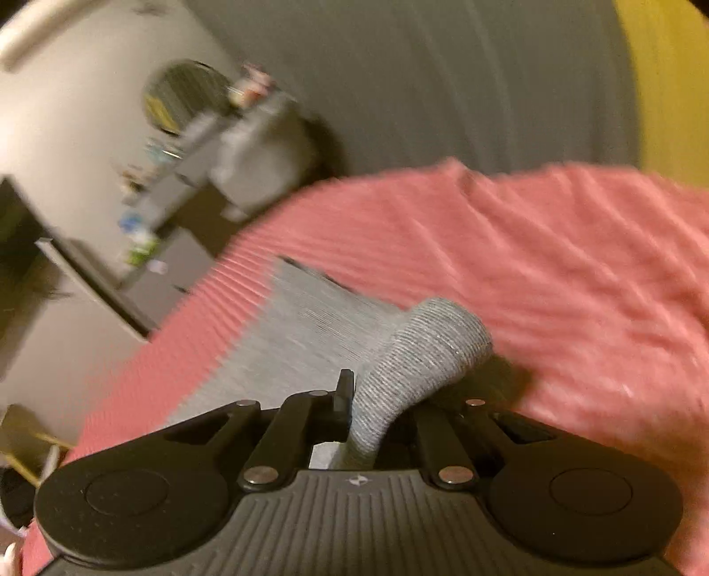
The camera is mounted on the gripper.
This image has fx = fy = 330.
1. What's the depth of point (282, 97) in this frame? Report lengths in millimetres.
In this image, the depth of point (282, 97) is roughly 1030 millimeters.
2. Estimate the camera's range to point (209, 145). Report lengths in millimetres.
Point (209, 145) lies at roughly 1169 millimeters from the camera.
3. What's the range from the camera to point (223, 313)? Report lengths in millimetres.
Point (223, 313) has a depth from the camera of 384 millimeters.
4. Depth reading at point (321, 116)? Report lengths in millimetres.
Point (321, 116) is at a depth of 1262 millimeters.
5. Point (178, 235) closer than 900 millimeters to the lens? Return a boolean.
False
6. Distance of point (122, 134) from the lens? Report lengths in millimetres.
Point (122, 134) appears at a camera distance of 1165 millimeters.
7. What depth does the camera see point (557, 232) at? Report lengths in millimetres.
In camera coordinates, point (557, 232) has a depth of 195 millimeters.
